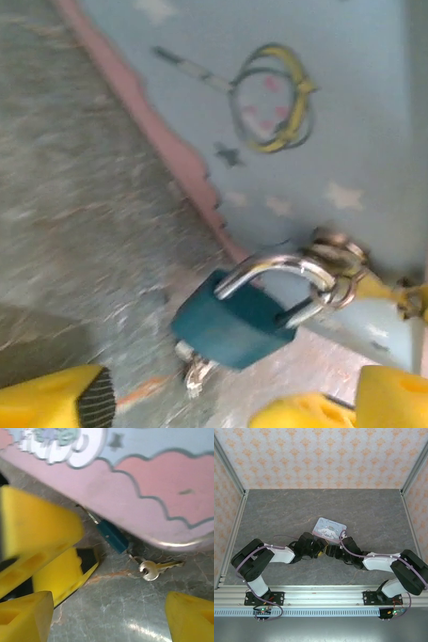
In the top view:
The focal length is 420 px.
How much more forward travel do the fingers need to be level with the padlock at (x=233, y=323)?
10 millimeters.
